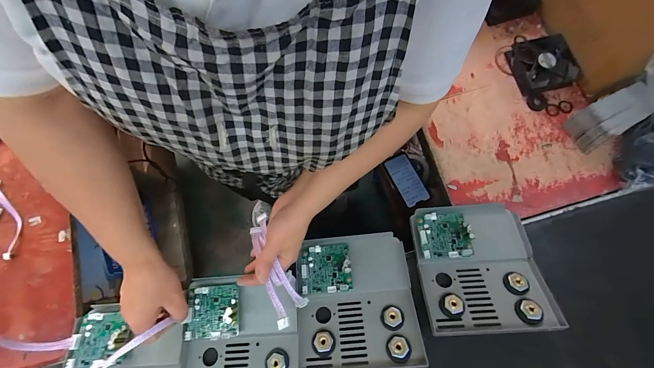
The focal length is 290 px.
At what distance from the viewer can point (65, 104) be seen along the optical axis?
27.1cm

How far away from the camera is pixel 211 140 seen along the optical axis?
0.246 metres

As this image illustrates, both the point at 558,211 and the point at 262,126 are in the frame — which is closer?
the point at 262,126

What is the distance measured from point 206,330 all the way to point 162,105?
0.304 m

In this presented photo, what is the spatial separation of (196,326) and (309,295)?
15.5 centimetres

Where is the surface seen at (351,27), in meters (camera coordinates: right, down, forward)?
(0.016, -0.100, 0.183)

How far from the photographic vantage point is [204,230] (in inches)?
47.42

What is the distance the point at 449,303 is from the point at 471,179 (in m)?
0.206

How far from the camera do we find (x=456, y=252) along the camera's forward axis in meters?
0.400

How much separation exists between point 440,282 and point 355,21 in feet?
1.165

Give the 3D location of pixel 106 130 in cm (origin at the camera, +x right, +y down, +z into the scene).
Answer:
(-23.3, -5.7, 30.2)

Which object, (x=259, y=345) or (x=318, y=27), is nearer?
(x=318, y=27)

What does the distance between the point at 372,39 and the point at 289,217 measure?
8.60 inches

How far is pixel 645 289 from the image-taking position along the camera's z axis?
0.568m

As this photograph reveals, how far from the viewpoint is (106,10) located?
6.64 inches

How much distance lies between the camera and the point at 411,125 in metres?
0.329

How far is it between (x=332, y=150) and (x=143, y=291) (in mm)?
266

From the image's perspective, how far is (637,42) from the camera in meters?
0.405

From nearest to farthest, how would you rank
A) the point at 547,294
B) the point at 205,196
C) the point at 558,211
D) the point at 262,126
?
the point at 262,126, the point at 547,294, the point at 558,211, the point at 205,196

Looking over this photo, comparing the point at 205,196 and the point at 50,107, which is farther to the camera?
the point at 205,196

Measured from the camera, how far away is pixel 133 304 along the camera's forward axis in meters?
0.322

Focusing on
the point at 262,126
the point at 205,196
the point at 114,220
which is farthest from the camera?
the point at 205,196

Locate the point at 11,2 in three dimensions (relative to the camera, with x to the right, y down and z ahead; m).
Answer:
(-0.173, -0.099, 0.156)
